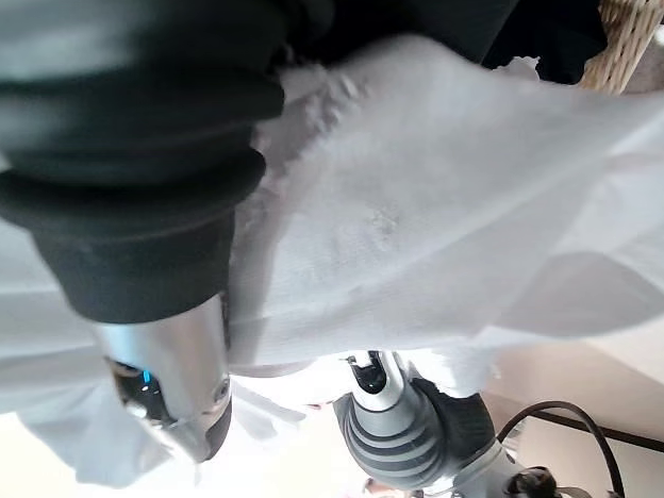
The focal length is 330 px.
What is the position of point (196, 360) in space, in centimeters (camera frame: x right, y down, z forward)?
(-3.6, 2.9, 8.6)

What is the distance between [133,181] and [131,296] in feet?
0.088

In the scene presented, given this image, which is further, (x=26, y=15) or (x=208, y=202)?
(x=208, y=202)

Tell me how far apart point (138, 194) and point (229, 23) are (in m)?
0.033

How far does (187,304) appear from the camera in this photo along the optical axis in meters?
0.077

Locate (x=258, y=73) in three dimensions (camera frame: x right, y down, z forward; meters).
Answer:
(-0.014, -0.034, 0.066)

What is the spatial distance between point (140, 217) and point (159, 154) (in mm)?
12

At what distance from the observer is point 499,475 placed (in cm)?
20.7

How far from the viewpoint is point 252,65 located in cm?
6.5

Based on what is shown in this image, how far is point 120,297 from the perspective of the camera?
0.071 meters

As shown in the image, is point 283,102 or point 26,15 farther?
point 283,102

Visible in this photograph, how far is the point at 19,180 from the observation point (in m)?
0.058

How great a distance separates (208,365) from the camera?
0.089 m

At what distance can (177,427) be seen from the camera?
0.306 ft

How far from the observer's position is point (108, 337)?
0.076 meters

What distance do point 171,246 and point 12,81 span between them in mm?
35

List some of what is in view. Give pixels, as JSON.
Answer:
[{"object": "silver digit", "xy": [172, 384]}]
